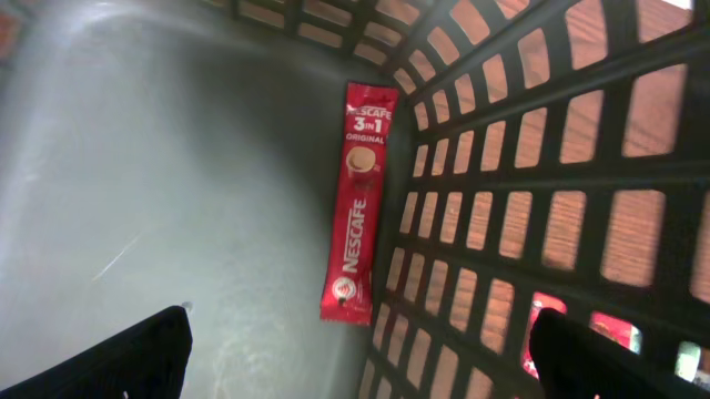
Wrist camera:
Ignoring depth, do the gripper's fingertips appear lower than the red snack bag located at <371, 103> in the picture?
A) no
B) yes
B)
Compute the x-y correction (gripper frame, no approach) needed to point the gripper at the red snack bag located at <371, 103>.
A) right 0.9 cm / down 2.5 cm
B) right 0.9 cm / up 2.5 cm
B)
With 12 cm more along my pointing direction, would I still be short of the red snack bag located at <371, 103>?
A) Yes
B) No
A)
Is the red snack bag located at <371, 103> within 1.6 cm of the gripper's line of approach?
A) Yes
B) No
B)
